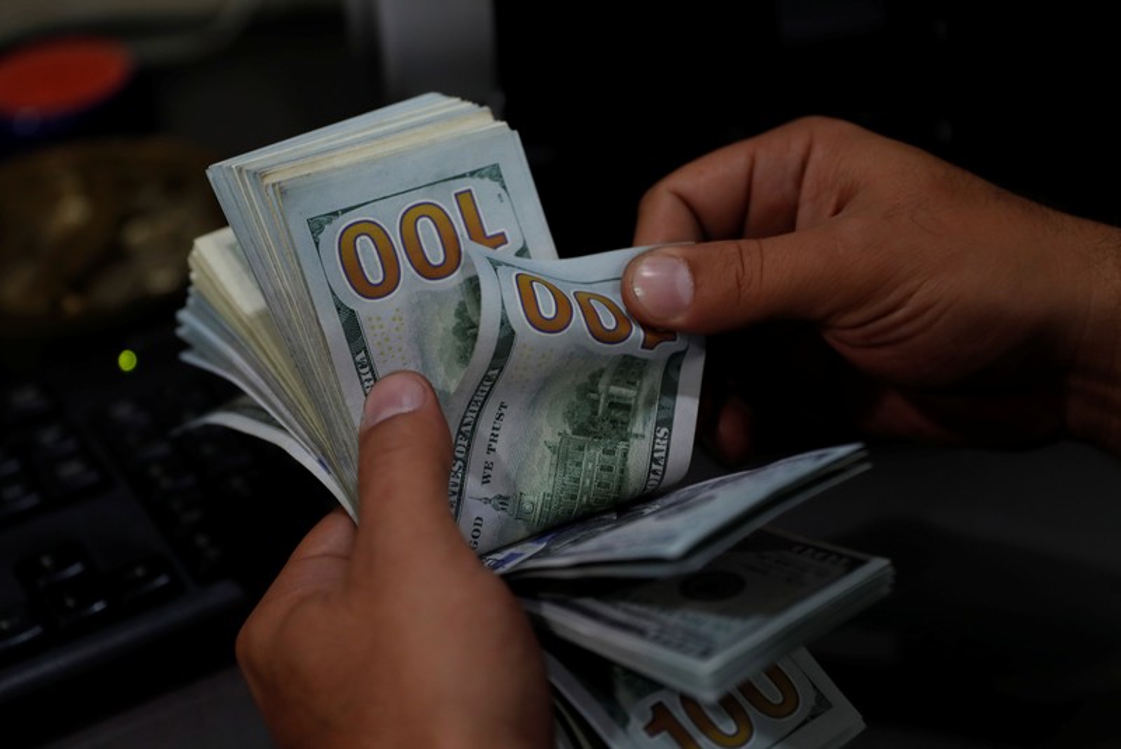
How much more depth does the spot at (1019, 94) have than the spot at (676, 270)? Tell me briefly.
Looks like 5.1 in.

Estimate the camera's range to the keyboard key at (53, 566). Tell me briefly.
Around 18.6 in.

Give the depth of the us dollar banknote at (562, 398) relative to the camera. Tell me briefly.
That's 17.8 in.

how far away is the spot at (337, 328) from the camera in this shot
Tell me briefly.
About 17.1 in from the camera.

